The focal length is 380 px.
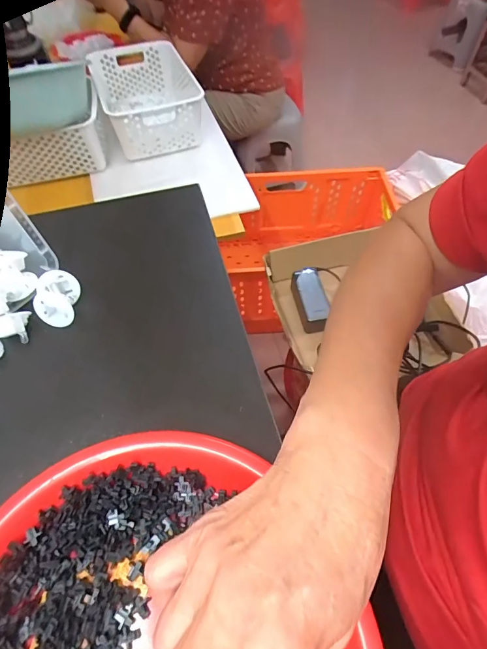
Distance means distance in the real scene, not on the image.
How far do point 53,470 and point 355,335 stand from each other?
0.20 meters

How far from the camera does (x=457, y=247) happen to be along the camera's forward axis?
0.828 ft

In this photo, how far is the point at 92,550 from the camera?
0.22 metres

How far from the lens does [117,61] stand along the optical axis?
922 mm

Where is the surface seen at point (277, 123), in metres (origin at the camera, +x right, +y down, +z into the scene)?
(0.119, -0.711, 1.338)

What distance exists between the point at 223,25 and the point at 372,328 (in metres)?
1.12

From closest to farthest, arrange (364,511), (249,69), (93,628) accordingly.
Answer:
(364,511) → (93,628) → (249,69)

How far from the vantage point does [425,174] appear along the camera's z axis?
56.53 inches

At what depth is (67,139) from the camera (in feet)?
2.47

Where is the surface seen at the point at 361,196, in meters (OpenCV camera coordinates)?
(0.392, -0.427, 1.262)

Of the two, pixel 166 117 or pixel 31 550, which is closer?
pixel 31 550

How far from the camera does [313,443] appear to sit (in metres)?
0.18

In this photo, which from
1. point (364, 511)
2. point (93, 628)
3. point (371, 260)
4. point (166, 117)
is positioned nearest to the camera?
point (364, 511)

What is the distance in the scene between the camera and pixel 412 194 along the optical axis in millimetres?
1257

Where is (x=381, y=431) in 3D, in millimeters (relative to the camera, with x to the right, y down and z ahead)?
(67, 52, 184)

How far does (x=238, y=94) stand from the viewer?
115.3cm

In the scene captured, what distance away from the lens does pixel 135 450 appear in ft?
0.80

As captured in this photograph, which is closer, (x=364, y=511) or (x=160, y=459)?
(x=364, y=511)

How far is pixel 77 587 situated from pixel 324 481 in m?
0.16

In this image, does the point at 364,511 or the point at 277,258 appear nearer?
the point at 364,511

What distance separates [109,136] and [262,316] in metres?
0.60

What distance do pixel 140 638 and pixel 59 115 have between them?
91.9 cm

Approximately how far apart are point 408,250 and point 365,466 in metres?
0.16
